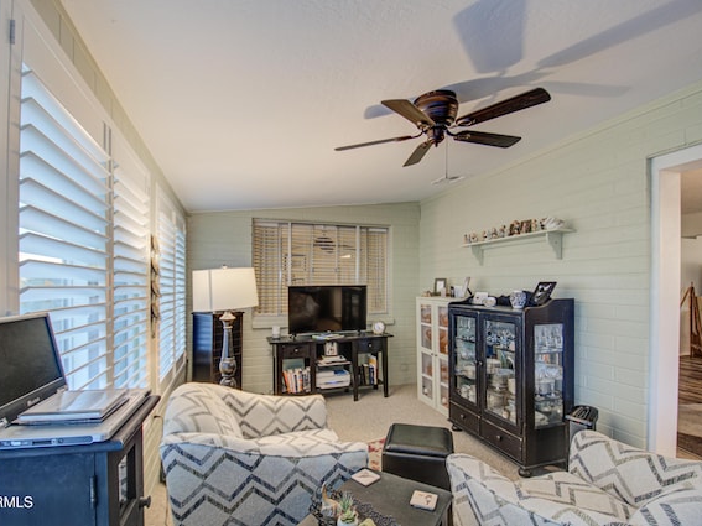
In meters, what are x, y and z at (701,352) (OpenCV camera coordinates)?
(6.43, 1.64, 6.72)

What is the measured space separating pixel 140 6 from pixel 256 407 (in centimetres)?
218

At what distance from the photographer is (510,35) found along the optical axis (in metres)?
1.59

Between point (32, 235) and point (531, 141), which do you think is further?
point (531, 141)

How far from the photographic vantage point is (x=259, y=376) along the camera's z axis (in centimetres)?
456

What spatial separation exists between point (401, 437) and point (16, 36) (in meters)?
2.62

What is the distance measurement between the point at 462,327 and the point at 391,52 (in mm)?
2751

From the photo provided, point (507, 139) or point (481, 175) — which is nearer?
point (507, 139)

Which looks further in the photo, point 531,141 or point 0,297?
point 531,141

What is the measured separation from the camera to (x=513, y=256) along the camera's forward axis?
12.0 feet

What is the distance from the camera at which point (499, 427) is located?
3.03 meters

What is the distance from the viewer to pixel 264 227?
480 centimetres

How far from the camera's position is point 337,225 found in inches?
202

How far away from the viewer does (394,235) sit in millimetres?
5277

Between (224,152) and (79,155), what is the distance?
1.29 metres

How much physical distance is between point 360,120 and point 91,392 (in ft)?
6.47

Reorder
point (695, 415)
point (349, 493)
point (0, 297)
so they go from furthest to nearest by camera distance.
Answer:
point (695, 415)
point (349, 493)
point (0, 297)

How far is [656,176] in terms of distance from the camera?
8.10ft

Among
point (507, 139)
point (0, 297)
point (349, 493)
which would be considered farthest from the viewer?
point (507, 139)

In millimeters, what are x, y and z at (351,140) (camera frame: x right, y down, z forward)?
(-3, -887, 2575)

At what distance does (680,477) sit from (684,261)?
7.29 metres

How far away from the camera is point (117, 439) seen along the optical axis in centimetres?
76

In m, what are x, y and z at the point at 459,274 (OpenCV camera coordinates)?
(1.35, 0.14, 4.46)
